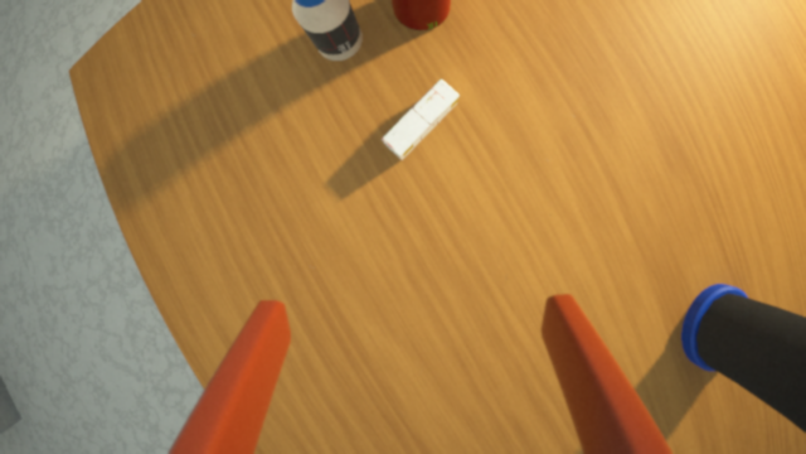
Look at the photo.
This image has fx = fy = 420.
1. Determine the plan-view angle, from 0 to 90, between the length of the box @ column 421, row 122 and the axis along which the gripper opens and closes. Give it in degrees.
around 45°
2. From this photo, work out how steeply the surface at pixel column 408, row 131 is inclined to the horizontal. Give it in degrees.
around 0°
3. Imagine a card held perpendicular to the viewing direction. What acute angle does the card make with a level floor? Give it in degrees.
around 4°
